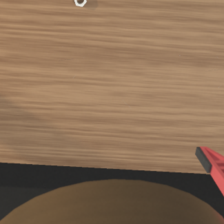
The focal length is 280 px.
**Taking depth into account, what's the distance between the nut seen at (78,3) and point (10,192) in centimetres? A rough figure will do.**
54 cm

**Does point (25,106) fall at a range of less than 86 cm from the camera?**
yes

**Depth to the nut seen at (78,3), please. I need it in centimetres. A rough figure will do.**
38 cm

